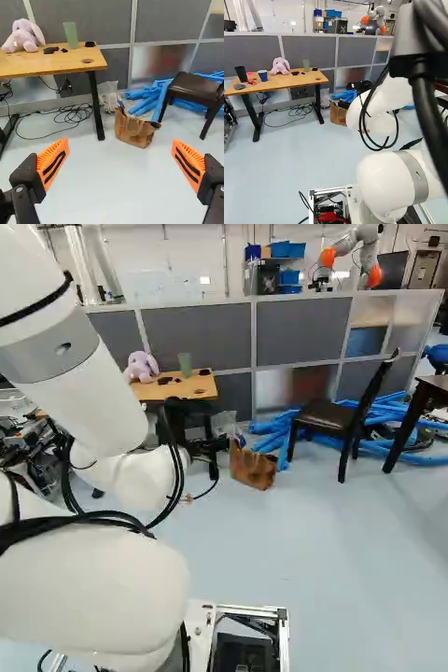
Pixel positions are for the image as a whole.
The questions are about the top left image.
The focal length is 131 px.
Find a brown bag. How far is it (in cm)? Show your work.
Location: (134, 130)
Endpoints: (114, 121), (152, 137)
Apparent span = sqrt((152 - 114)**2 + (137 - 121)**2) = 41 px
True span ~ 34.6 cm
Depth = focal length * true span / apparent span = 131 * 34.6 / 41 = 110.6 cm
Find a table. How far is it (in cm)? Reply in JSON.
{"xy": [58, 64], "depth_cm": 76.3}
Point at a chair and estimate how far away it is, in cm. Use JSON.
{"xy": [189, 86], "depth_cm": 112.6}
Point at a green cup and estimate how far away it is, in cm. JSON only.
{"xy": [72, 34], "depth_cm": 93.8}
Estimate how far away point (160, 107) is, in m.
1.367
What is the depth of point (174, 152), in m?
0.175
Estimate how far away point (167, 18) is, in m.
1.267
